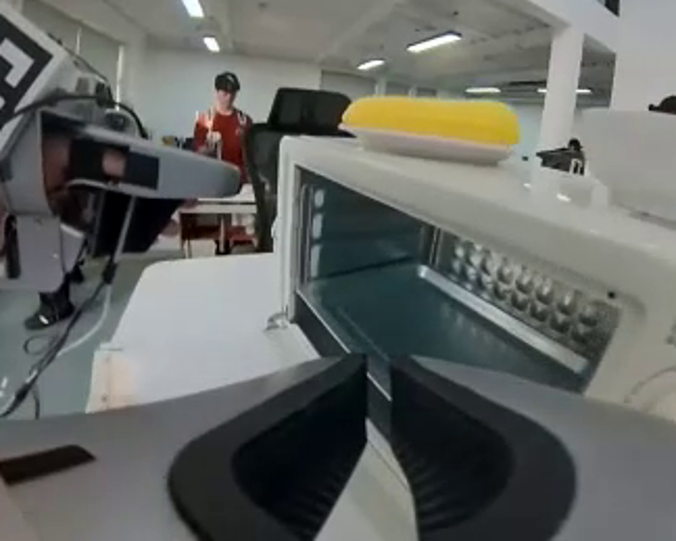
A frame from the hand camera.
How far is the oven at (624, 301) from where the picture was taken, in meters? Roughly 0.09 m from the viewpoint.
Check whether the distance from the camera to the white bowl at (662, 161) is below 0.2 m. yes
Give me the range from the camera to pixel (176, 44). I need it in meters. The depth is 4.37 m.
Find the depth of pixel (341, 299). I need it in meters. Roughly 0.43 m.
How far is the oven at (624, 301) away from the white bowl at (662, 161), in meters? That's roughly 0.08 m.
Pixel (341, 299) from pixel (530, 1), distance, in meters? That's roughly 3.10 m.
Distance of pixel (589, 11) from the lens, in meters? About 1.85 m from the camera.
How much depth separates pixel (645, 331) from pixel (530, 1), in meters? That's about 1.65 m.
